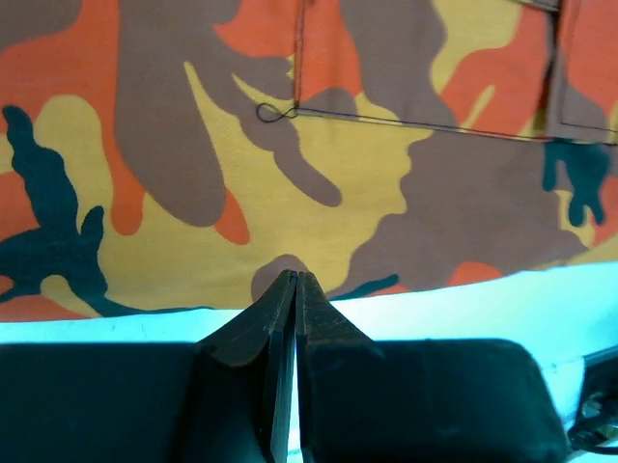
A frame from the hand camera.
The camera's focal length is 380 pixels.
what is distance of the point at (x=165, y=223) to the camera
A rough figure will do.
18 centimetres
Is the point at (x=251, y=198) in front of the point at (x=37, y=79), as seen from the camera? Answer yes or no.
no
The point at (x=251, y=198) is how far from the point at (x=288, y=175)? A rough figure will do.
2 centimetres
distance the point at (x=534, y=130) and the point at (x=165, y=223)
A rough figure will do.
23 centimetres
Is the point at (x=534, y=130) or the point at (x=288, y=175) the nearer one?
the point at (x=288, y=175)
Tell me how far into the scene the point at (x=297, y=140) sits, measured from the camera. A rough figure will do.
19 centimetres
